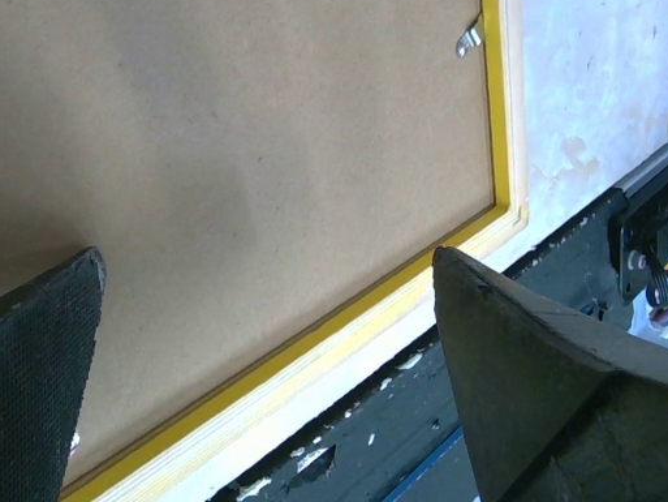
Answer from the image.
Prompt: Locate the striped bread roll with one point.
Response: Not in frame

